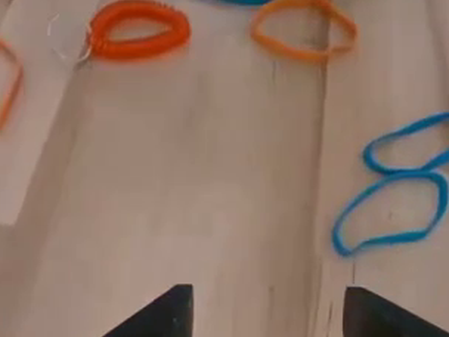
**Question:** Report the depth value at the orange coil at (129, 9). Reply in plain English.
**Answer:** Depth: 27.5 centimetres.

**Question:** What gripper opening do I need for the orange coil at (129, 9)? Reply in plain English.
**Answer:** I'd put it at 5.6 centimetres.

